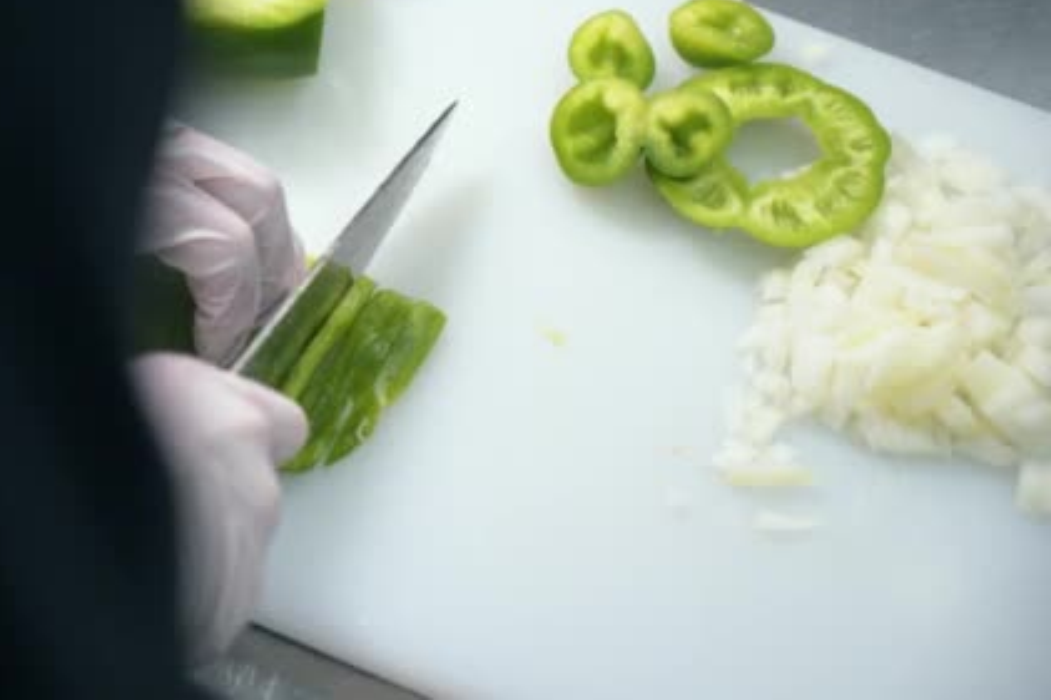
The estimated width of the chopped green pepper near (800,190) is 7.9 cm.
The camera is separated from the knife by 70.7 cm.
